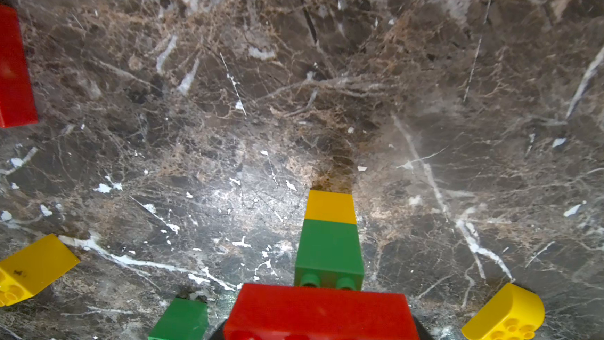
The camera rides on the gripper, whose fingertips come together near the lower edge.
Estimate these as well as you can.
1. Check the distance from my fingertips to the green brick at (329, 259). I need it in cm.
2.8 centimetres
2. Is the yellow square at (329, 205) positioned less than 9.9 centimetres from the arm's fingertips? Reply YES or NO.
YES
